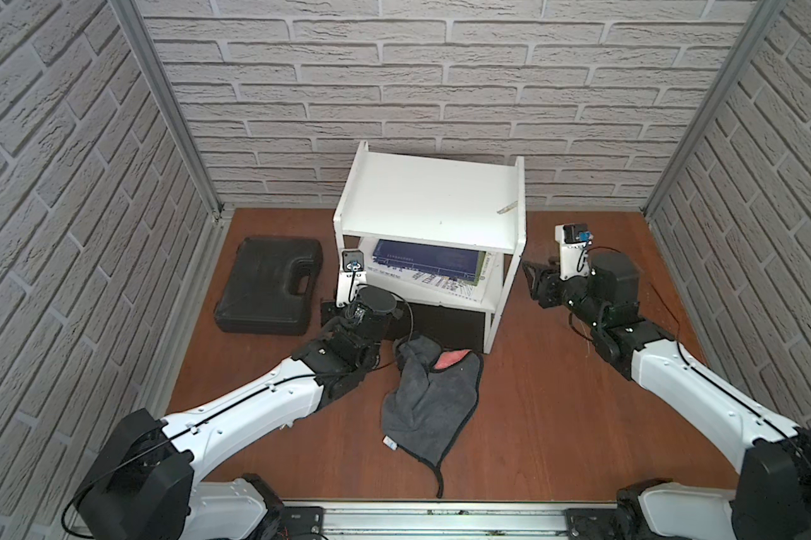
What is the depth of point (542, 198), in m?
1.26
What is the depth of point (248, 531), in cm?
62.8
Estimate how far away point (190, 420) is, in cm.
46.3
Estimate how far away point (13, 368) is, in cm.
63.2
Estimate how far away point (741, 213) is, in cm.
92.4
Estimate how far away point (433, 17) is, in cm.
88.0
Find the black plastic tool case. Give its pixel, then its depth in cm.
(247, 287), 100.2 cm
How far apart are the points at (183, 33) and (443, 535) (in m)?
1.05
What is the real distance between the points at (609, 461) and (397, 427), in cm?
39.2
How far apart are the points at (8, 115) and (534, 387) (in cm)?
96.2
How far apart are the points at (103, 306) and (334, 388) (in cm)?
51.0
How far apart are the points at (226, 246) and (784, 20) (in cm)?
124.9
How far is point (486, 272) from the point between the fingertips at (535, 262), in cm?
9.3
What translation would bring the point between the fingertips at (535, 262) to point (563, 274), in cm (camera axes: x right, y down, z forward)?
1.6, 1.8, -10.8
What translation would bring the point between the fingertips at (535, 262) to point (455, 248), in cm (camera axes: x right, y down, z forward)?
-16.5, -2.4, -14.8
